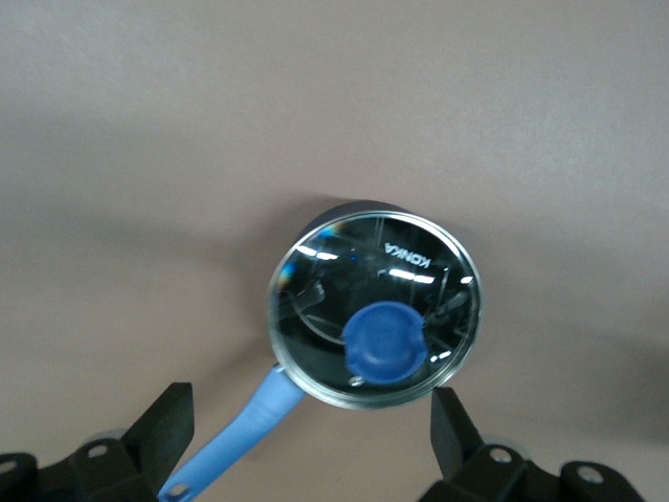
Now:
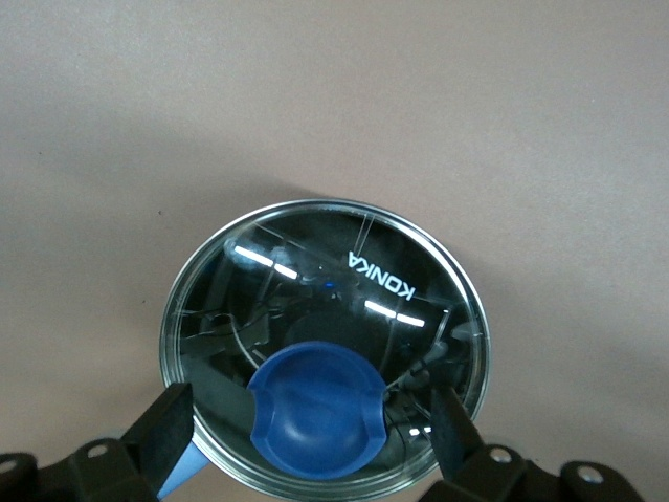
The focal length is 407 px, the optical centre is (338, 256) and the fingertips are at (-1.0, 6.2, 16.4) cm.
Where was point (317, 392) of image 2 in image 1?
[382, 331]
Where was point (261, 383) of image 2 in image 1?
[350, 331]
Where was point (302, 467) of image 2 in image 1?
[379, 378]
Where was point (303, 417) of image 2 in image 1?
[375, 348]
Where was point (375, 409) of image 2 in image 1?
[418, 336]
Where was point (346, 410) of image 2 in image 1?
[400, 339]
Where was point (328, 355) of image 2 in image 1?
[387, 308]
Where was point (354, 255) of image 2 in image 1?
[389, 244]
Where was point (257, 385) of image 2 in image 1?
[348, 333]
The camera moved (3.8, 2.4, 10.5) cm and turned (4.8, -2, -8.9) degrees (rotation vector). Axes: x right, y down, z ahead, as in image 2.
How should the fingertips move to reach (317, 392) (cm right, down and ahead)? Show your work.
Match in image 1: (382, 331)
Lens distortion: small
Without the rotation = (382, 331) rotated by (-4.8, 2, 8.9) degrees = (382, 374)
Parallax in x = 382 − 317 = 65 px
Pixels from centre = 382 − 338 = 44 px
Depth = (focal length × move right − pixels from centre × move ahead) ÷ parallax = (407 × 3.8 − 44 × 10.5) ÷ 65 = (1546.6 − 462) ÷ 65 = 1084.6 ÷ 65 = 16.7 cm
Right of the camera = (x − centre x) × depth ÷ focal length = (317 − 338) × 16.7 ÷ 407 = -0.9 cm
Down from the camera = (y − centre y) × depth ÷ focal length = (392 − 256) × 16.7 ÷ 407 = 5.6 cm
From the fingertips = (right, down, depth) − fingertips = (-0.9, 5.6, 16.7) − (-1.0, 6.2, 16.4) = (0.1, -0.6, 0.3) cm
If I closed now, would that point be between the fingertips? yes
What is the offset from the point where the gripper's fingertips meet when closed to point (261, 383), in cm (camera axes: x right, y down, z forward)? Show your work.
Match in image 1: (350, 331)
Lens distortion: small
Without the rotation = (350, 331) rotated by (-4.8, 2, 8.9) degrees = (350, 369)
Parallax in x = 350 − 261 = 89 px
Pixels from centre = 350 − 338 = 12 px
Depth = (focal length × move right − pixels from centre × move ahead) ÷ parallax = (407 × 3.8 − 12 × 10.5) ÷ 89 = (1546.6 − 126) ÷ 89 = 1420.6 ÷ 89 = 16.0 cm
Right of the camera = (x − centre x) × depth ÷ focal length = (261 − 338) × 16.0 ÷ 407 = -3.0 cm
Down from the camera = (y − centre y) × depth ÷ focal length = (383 − 256) × 16.0 ÷ 407 = 5.0 cm
From the fingertips = (right, down, depth) − fingertips = (-3.0, 5.0, 16.0) − (-1.0, 6.2, 16.4) = (-2.0, -1.2, -0.4) cm
If I closed now, would that point be between the fingertips? maybe
